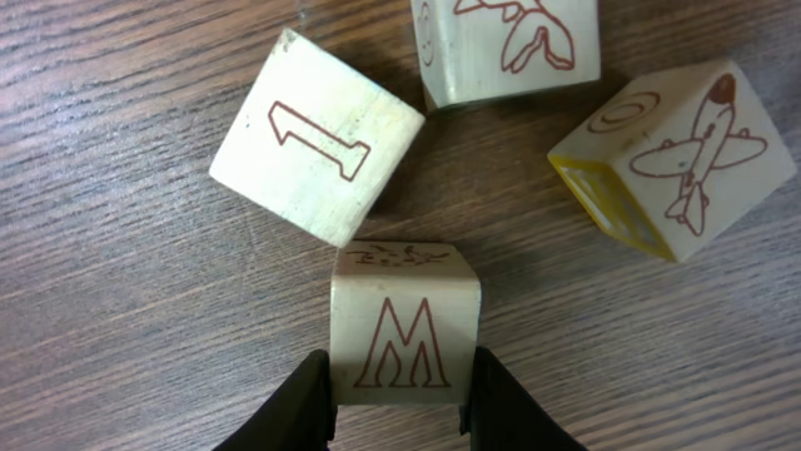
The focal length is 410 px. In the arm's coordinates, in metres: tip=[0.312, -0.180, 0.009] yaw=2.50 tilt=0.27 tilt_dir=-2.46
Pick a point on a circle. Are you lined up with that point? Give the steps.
Circle: pixel (638, 104)
Where the gripper would land: (397, 370)
Offset right in the image ~ 0.054 m
Offset up in the image ~ 0.061 m
Image right, in the arm's axes = (cos(yaw), sin(yaw)) = (cos(2.50), sin(2.50)) = (-0.801, 0.598)
Image up, in the arm's axes = (-sin(yaw), cos(yaw)) = (-0.598, -0.801)
Move = offset right * image right + offset up * image up = 0.054 * (-0.801, 0.598) + 0.061 * (-0.598, -0.801) = (-0.080, -0.017) m
New position = tip + move = (0.312, -0.180) + (-0.080, -0.017) = (0.232, -0.197) m
Distance to move = sqrt((-0.080)**2 + (-0.017)**2) = 0.082 m
Lined up (within 0.02 m)? 0.082 >= 0.02, so no
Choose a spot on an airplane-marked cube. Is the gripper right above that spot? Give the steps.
Airplane-marked cube: pixel (673, 158)
Where the gripper would land: (397, 370)
Offset right in the image ~ 0.054 m
Offset up in the image ~ 0.050 m
Image right, in the arm's axes = (cos(yaw), sin(yaw)) = (cos(2.50), sin(2.50)) = (-0.801, 0.598)
Image up, in the arm's axes = (-sin(yaw), cos(yaw)) = (-0.598, -0.801)
Move = offset right * image right + offset up * image up = 0.054 * (-0.801, 0.598) + 0.050 * (-0.598, -0.801) = (-0.073, -0.008) m
New position = tip + move = (0.312, -0.180) + (-0.073, -0.008) = (0.239, -0.188) m
Distance to move = sqrt((-0.073)**2 + (-0.008)**2) = 0.073 m
Lined up (within 0.02 m)? 0.073 >= 0.02, so no
